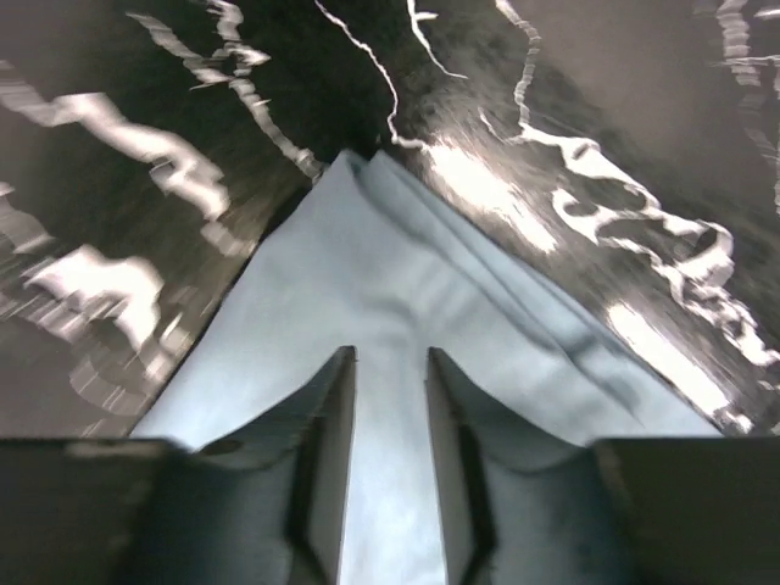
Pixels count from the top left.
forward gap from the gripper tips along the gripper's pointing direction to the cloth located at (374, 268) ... 3.5 cm
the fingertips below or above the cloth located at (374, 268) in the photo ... below
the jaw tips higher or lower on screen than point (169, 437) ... higher
